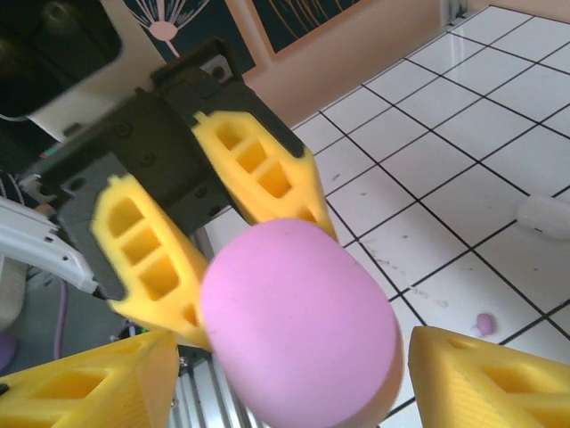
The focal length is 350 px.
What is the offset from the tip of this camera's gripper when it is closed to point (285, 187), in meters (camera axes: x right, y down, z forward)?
(-0.002, -0.044, 0.024)

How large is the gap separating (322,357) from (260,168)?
0.215ft

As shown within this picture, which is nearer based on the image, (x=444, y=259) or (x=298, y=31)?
(x=444, y=259)

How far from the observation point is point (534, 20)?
24.22 inches

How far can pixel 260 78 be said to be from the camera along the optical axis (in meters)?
0.691

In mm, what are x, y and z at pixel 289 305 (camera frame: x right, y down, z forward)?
(1, 19, 77)

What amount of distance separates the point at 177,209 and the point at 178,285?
5.4 centimetres

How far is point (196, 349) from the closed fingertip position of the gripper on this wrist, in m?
0.418

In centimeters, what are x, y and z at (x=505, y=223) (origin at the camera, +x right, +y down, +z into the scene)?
(26.5, 0.7, 41.8)

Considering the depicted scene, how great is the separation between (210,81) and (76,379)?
10.2 centimetres

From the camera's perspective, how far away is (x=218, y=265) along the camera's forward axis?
0.091 meters

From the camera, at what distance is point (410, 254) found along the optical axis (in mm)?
442

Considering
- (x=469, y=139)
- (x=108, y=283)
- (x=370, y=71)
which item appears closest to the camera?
(x=108, y=283)

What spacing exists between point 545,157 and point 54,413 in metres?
0.554

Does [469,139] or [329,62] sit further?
[329,62]

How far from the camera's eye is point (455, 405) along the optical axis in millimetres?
69

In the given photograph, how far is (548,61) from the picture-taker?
1.793 ft

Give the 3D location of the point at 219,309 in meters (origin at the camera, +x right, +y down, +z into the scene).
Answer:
(-0.016, 0.022, 0.084)

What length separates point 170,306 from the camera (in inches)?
3.88

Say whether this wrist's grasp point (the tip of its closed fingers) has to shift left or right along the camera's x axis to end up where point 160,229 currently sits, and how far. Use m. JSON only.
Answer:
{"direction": "left", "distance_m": 0.040}

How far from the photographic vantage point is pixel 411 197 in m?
0.492

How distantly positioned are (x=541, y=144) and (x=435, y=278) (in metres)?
0.242

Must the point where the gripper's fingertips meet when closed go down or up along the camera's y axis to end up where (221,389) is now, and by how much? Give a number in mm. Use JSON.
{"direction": "down", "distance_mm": 176}

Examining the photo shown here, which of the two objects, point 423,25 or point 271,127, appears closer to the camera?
point 271,127

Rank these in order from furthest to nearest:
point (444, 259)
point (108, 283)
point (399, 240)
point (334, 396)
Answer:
1. point (399, 240)
2. point (444, 259)
3. point (108, 283)
4. point (334, 396)

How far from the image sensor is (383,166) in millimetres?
546

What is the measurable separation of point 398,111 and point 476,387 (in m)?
0.612
